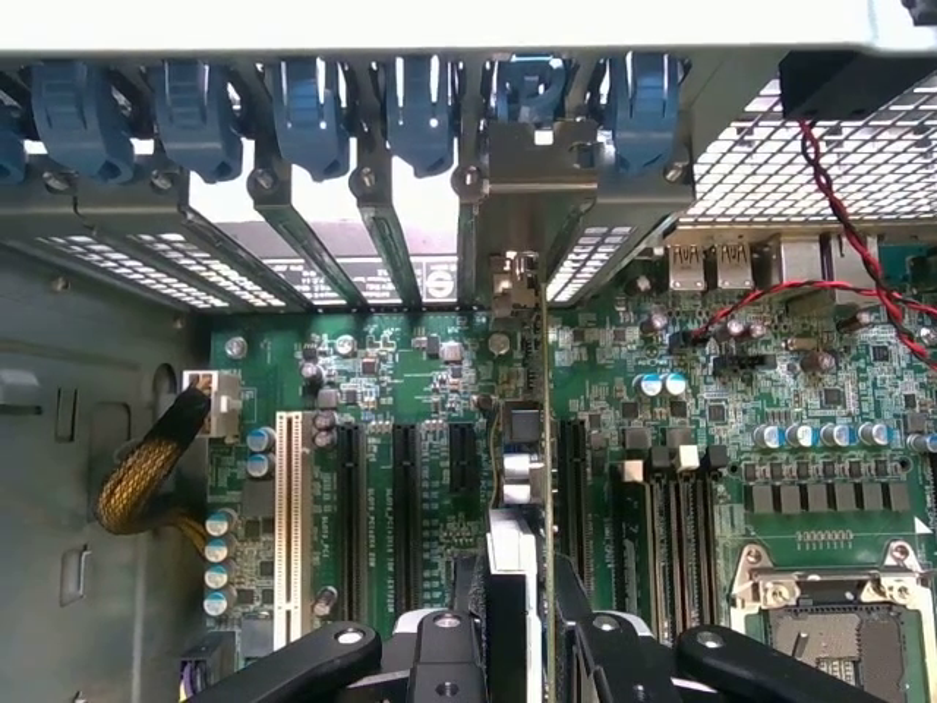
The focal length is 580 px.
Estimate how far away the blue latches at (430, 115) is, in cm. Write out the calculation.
Physical size ~ 1.2 cm
Endpoints: (387, 117), (456, 114)
Apparent size = sqrt((456 - 387)**2 + (117 - 114)**2) = 69 px
Depth = focal length * physical size / apparent size = 580 * 1.2 / 69 = 10.1 cm
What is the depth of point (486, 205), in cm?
11.9
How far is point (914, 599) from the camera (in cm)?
21.2
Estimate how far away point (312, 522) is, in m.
0.213
